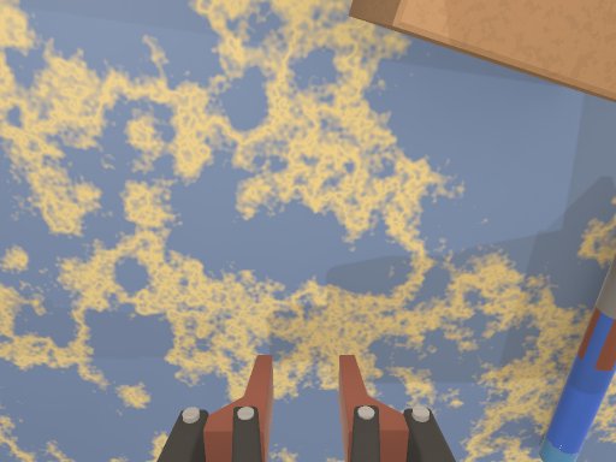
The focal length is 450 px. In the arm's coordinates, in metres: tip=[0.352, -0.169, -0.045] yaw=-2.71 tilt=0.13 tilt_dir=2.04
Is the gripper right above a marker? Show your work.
Marker: pixel (585, 380)
Where the gripper would land: (305, 341)
Gap right in the image ≈ 0.105 m
Gap up in the image ≈ -0.010 m
Image right, in the arm's axes = (cos(yaw), sin(yaw)) = (cos(-2.71), sin(-2.71)) = (-0.908, -0.418)
Image up, in the arm's axes = (-sin(yaw), cos(yaw)) = (0.418, -0.908)
Move = gap right * image right + gap up * image up = 0.105 * (-0.908, -0.418) + (-0.010) * (0.418, -0.908) = (-0.100, -0.035) m
Target = tip + move = (0.352, -0.169) + (-0.100, -0.035) = (0.252, -0.204) m
Length of the move = sqrt((-0.100)^2 + (-0.035)^2) = 0.106 m
Lined up (within 0.02 m)? 0.106 >= 0.02, so no
